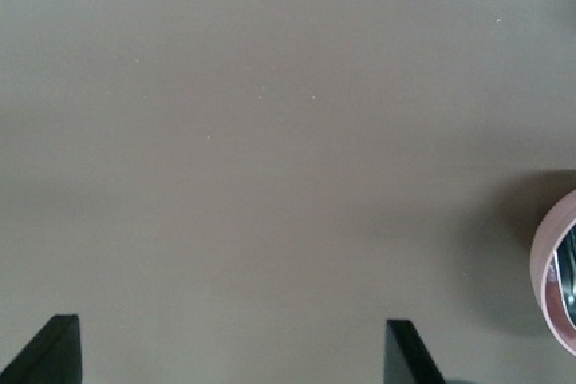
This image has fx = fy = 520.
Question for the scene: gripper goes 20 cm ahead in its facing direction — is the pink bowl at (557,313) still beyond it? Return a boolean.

True

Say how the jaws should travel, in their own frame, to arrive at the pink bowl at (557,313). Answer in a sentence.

The gripper should go 28.9 cm right, 14.2 cm down and 31.2 cm forward.

